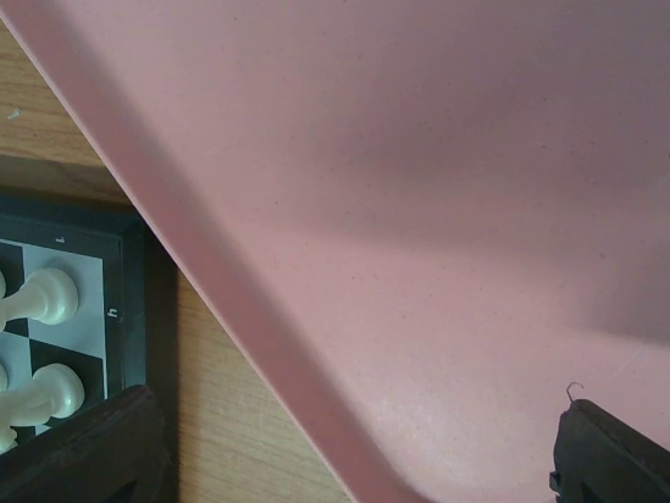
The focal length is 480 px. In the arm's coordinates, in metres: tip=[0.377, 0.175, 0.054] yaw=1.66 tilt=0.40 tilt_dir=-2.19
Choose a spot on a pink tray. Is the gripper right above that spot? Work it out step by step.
Pink tray: pixel (444, 184)
Where the gripper would land: (407, 349)
Offset right in the image ≈ 0.008 m
Offset up in the image ≈ 0.045 m
Image right, in the arm's axes = (cos(yaw), sin(yaw)) = (cos(1.66), sin(1.66)) = (-0.089, 0.996)
Image up, in the arm's axes = (-sin(yaw), cos(yaw)) = (-0.996, -0.089)
Move = offset right · image right + offset up · image up = 0.008 · (-0.089, 0.996) + 0.045 · (-0.996, -0.089) = (-0.046, 0.004) m
Target = tip + move = (0.377, 0.175) + (-0.046, 0.004) = (0.331, 0.179) m
Distance to move = √((-0.046)² + 0.004²) = 0.046 m
Lined up (within 0.02 m)? 0.046 ≥ 0.02, so no
